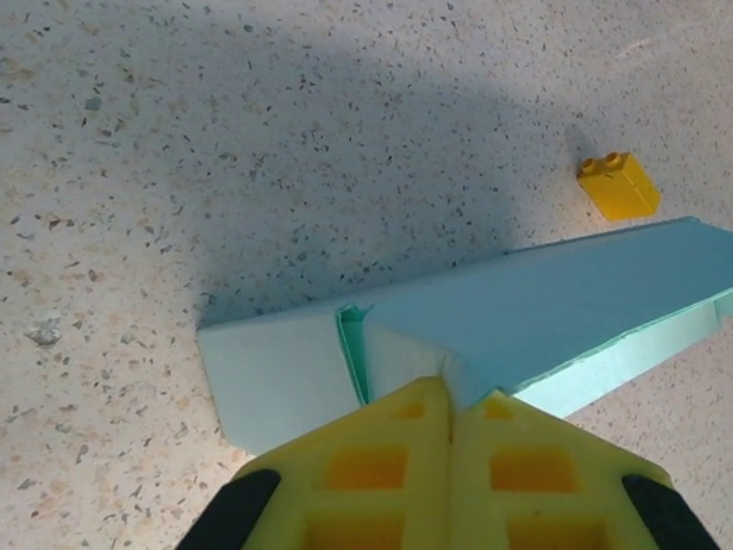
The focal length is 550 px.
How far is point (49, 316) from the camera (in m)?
0.158
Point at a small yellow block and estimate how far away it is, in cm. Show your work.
Location: (614, 179)
Endpoints: (600, 159), (639, 216)
Size in the image = √((639 − 600)² + (216 − 159)²) = 69 px
Physical size ≈ 4.1 cm
Distance from the camera = focal length × physical size ÷ size in the image = 550 × 4.1 ÷ 69 = 32.7 cm
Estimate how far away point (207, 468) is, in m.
0.179
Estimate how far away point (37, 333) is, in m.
0.156
